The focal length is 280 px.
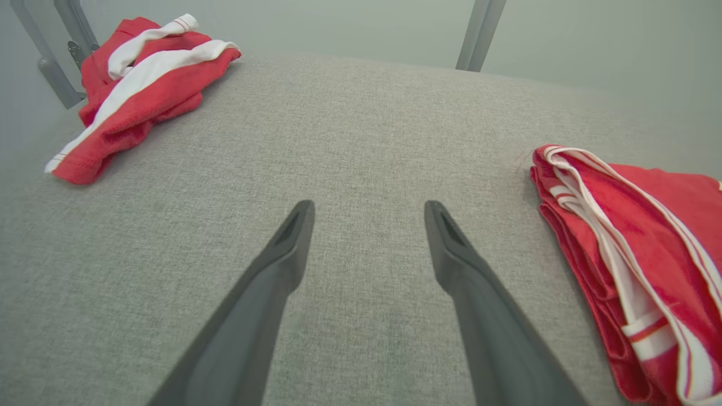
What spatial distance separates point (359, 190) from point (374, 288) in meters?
0.07

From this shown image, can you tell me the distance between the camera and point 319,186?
0.656 ft

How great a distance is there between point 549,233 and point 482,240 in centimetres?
5.1

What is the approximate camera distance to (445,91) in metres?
0.32

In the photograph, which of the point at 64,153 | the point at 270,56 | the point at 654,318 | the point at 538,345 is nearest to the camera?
the point at 538,345

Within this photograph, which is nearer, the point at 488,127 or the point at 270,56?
the point at 488,127

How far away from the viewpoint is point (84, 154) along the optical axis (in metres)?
0.18

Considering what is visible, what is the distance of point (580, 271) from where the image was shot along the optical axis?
0.16 metres

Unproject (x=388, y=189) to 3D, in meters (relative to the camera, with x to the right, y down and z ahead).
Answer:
(0.021, -0.004, 0.203)

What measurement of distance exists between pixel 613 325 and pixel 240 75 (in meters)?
0.38

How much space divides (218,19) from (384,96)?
57.3cm

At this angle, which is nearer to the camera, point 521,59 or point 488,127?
point 488,127

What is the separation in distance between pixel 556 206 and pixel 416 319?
0.406ft

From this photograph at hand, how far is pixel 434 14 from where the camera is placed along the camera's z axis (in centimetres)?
60.4

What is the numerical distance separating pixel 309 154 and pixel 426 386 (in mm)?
170

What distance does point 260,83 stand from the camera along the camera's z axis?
302 millimetres

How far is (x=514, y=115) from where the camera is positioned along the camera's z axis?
29.0 centimetres

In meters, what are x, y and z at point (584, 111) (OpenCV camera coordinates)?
(0.262, -0.097, 0.314)

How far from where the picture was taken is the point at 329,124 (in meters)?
0.25

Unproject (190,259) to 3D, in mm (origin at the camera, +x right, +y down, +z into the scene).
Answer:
(-99, 38, 159)

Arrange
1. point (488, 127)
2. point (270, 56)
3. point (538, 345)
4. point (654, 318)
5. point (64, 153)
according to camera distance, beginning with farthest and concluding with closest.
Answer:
1. point (270, 56)
2. point (488, 127)
3. point (64, 153)
4. point (654, 318)
5. point (538, 345)

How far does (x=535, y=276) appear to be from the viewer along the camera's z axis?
16.5 centimetres

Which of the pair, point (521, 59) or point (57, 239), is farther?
point (521, 59)
